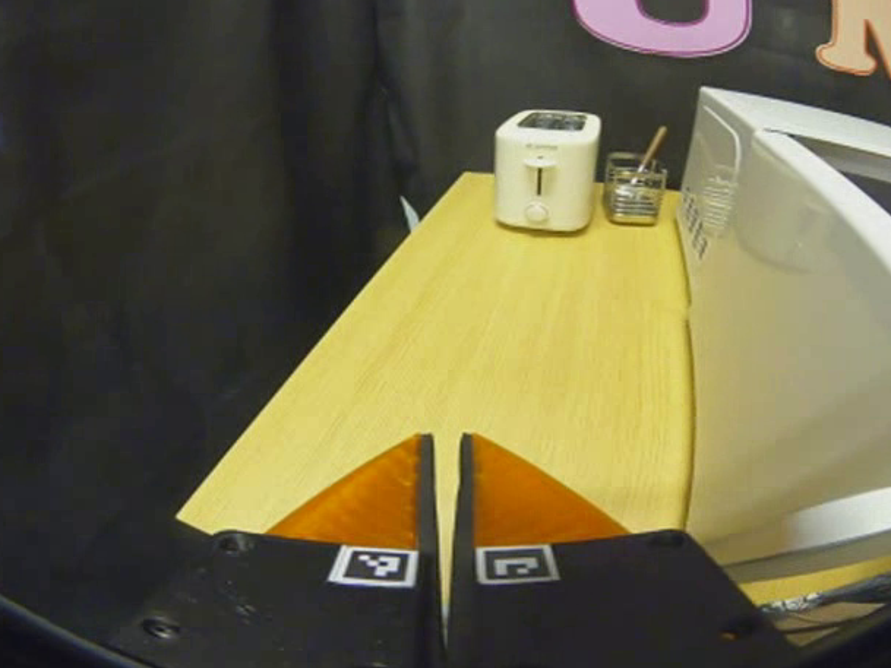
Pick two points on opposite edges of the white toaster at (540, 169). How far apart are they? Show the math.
Real size ~ 12.2 cm
Opposite edges: (495, 166), (594, 173)
Apparent size = sqrt((594 - 495)**2 + (173 - 166)**2) = 99 px
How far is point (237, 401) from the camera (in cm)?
57.4
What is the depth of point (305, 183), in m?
0.63
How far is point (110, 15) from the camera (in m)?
0.29
